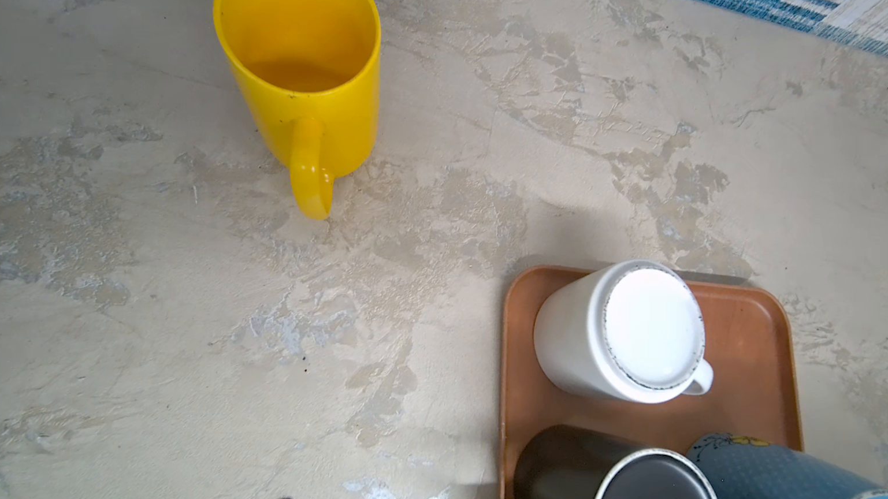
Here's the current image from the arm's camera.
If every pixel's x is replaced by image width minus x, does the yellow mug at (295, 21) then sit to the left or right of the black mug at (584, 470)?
right
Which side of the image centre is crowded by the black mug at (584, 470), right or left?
right
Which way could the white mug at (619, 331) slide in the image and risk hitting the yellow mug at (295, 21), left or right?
left
